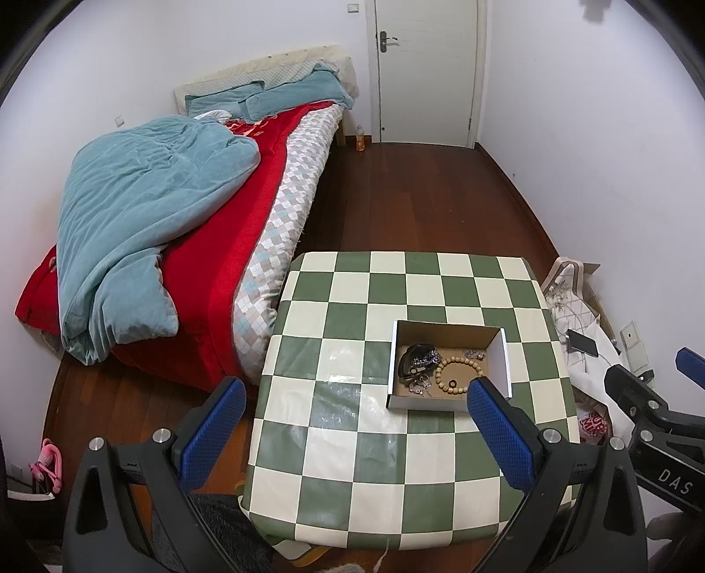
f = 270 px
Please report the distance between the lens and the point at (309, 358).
About 46 centimetres.

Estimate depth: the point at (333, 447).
About 36 centimetres.

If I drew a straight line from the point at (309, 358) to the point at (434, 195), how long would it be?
About 144 centimetres.

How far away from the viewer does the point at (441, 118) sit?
About 185 centimetres.

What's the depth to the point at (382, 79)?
About 162 centimetres.

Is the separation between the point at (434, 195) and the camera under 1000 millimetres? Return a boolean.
False

